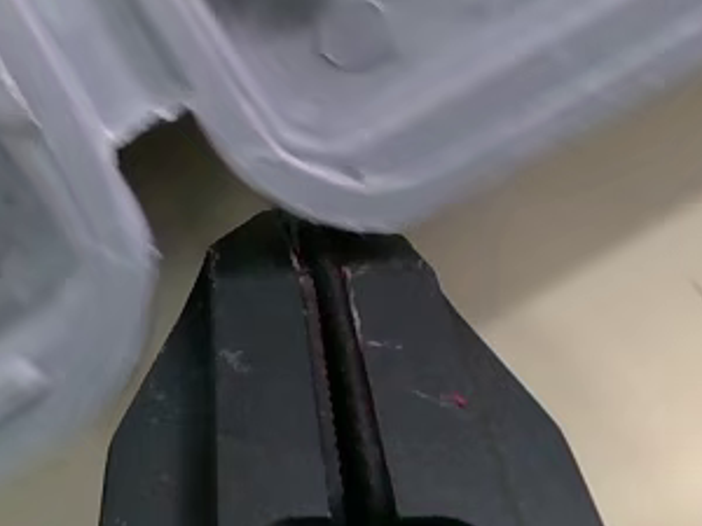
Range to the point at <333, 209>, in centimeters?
Approx. 8.0 centimeters.
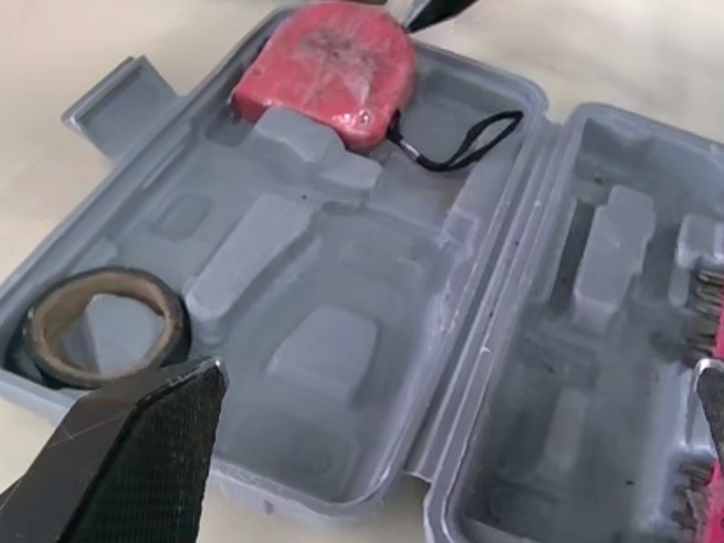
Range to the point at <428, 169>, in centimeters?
Approx. 25.6 centimeters.
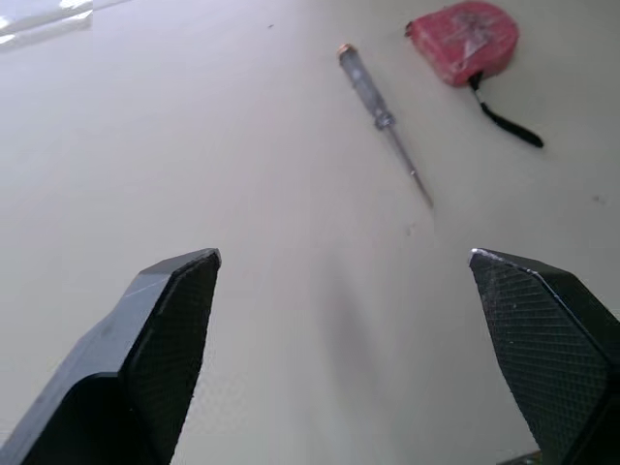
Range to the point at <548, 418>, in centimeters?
Approx. 7.0 centimeters.
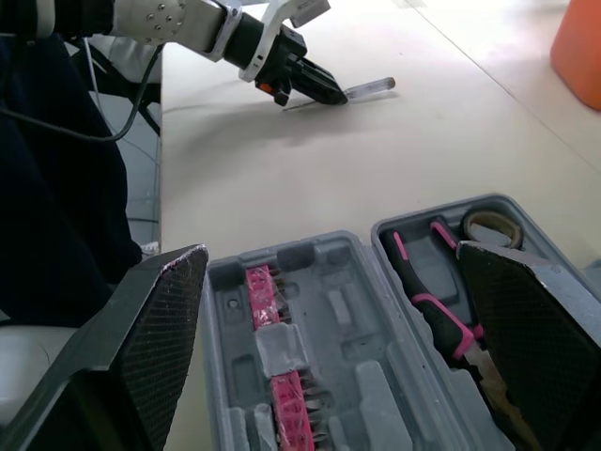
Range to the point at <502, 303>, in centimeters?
Approx. 8.0 centimeters.
